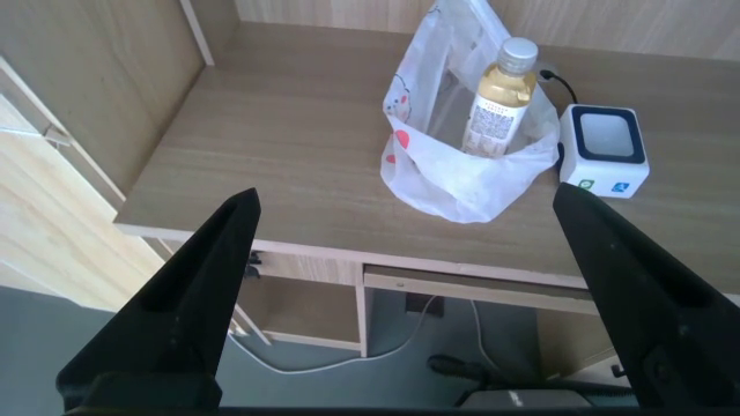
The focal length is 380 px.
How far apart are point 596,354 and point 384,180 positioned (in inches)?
25.51

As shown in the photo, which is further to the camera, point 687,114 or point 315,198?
point 687,114

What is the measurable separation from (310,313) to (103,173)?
2.090ft

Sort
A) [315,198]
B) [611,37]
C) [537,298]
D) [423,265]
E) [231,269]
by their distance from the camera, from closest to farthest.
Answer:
[231,269] → [423,265] → [315,198] → [537,298] → [611,37]

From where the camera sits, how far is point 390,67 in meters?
0.653

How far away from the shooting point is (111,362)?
0.228 ft

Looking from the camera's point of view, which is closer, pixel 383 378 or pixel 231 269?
pixel 231 269

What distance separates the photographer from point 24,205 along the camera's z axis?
1.829ft

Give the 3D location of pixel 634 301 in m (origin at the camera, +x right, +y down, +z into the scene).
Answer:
(0.062, 0.020, 0.089)

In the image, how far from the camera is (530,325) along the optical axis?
3.650 feet

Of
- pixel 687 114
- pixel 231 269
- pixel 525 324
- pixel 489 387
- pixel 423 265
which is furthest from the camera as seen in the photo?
pixel 525 324

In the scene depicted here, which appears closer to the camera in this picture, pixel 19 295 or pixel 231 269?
pixel 231 269

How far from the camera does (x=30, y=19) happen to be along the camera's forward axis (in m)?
0.366

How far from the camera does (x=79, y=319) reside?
1143 millimetres

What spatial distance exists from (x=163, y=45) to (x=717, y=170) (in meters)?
0.816

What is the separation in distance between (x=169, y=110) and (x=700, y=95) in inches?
33.81

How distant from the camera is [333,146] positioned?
54.8cm

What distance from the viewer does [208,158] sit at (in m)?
0.529

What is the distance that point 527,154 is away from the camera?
1.467 feet

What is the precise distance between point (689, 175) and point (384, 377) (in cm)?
80.9

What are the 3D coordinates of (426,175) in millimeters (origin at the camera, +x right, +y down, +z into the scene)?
(68, -49, 460)

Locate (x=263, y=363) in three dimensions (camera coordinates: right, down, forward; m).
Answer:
(-0.290, 0.403, 1.046)

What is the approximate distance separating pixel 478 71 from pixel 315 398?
86.8 cm
